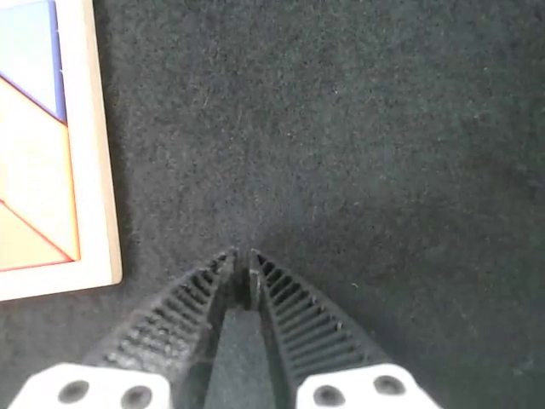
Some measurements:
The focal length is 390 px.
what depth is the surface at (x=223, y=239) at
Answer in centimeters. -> 14.4 centimeters
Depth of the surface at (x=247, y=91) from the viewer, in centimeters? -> 14.6 centimeters
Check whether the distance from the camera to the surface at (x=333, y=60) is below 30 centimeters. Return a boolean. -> true
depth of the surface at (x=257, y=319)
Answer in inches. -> 5.3 inches
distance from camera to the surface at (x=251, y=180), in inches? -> 5.7 inches
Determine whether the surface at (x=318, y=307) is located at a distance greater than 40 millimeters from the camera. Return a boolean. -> true
